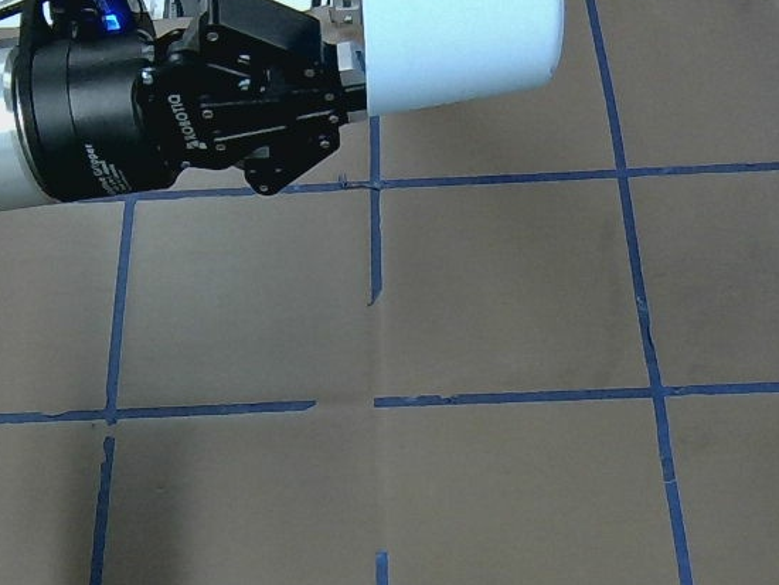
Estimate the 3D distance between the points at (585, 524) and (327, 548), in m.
0.217
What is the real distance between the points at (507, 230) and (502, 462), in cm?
23.9
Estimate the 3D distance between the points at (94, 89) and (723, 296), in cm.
64.8
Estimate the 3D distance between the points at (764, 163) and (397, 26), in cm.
67.5
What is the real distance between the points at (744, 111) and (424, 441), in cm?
48.2
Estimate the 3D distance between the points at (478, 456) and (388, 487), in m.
0.083
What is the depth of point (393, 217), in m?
0.961
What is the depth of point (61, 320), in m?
0.942
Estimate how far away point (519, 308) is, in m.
0.916
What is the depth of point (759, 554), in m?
0.807
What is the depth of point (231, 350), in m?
0.913
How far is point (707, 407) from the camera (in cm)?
86.6
